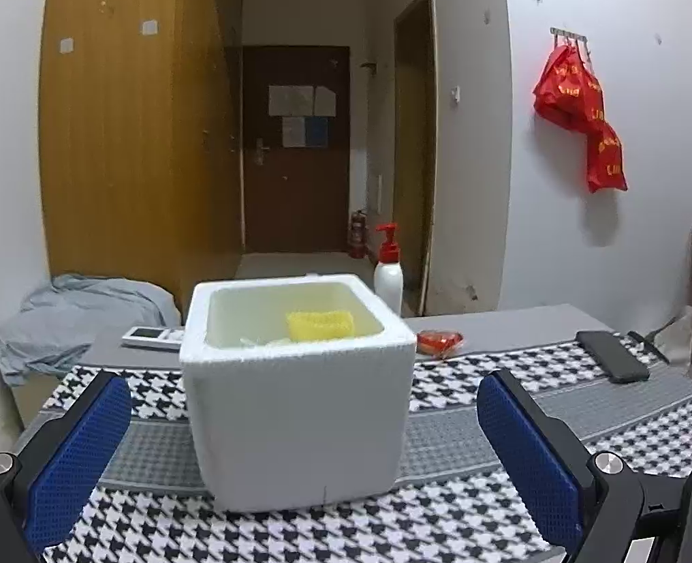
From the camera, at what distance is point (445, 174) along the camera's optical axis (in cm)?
212.8

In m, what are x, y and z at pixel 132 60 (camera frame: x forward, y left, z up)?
(1.248, 0.778, 0.815)

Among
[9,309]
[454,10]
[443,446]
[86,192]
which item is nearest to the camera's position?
[443,446]

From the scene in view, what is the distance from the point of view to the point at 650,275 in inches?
69.41

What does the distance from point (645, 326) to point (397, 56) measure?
241.6cm

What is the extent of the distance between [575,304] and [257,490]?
1.79 m

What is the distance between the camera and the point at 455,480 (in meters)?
0.38

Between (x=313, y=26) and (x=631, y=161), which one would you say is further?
(x=313, y=26)

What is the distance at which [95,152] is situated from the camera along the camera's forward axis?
1.33m

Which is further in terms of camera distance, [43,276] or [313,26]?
[313,26]

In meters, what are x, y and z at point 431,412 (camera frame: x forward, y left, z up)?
(0.490, -0.106, -0.159)

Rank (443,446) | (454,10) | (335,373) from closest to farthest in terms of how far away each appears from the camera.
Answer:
1. (335,373)
2. (443,446)
3. (454,10)

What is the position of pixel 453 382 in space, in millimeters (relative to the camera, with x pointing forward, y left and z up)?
(553, -148, -139)

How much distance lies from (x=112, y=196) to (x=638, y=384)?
5.473 feet

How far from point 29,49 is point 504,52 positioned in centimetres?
187.1

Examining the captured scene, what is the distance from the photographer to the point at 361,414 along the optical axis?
31.6cm

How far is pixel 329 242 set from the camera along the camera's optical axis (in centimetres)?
421.1

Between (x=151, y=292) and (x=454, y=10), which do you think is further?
(x=454, y=10)

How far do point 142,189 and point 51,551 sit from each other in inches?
55.56

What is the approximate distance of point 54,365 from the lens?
3.361 feet

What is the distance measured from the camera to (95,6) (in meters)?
1.14

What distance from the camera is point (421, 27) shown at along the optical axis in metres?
2.37

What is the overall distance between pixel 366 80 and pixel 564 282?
2.95 m
